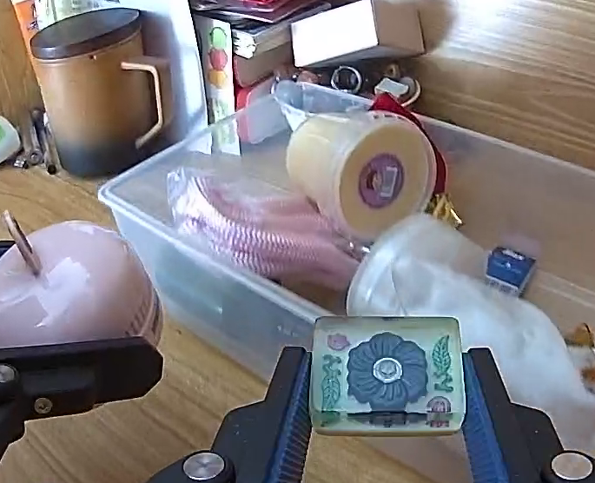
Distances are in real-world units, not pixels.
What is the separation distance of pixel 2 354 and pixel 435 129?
24.7cm

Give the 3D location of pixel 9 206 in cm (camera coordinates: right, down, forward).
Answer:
(-23.2, -2.7, 38.7)

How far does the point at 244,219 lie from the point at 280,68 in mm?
199

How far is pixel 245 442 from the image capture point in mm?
88

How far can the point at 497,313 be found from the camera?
0.502ft

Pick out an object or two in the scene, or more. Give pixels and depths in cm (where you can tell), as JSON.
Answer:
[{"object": "pink container", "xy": [69, 285], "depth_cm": 14.4}, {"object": "small square flower-patterned tile", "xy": [387, 374], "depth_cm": 11.5}, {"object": "white bag", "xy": [477, 334]}]

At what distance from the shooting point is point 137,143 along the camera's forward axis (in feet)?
1.31

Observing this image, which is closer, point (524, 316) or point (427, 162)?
point (524, 316)

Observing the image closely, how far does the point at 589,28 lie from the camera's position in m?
0.30

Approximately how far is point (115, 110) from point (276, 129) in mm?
126

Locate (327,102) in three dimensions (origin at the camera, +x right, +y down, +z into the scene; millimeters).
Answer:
(18, -89, 338)

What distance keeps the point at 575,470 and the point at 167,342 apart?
9.18 inches

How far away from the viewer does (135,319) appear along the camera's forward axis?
0.503ft

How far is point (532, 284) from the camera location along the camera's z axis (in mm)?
286

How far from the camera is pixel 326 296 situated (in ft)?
0.84

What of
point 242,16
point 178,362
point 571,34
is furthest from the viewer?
point 242,16

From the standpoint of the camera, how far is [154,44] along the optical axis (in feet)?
1.28

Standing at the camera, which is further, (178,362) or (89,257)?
(178,362)
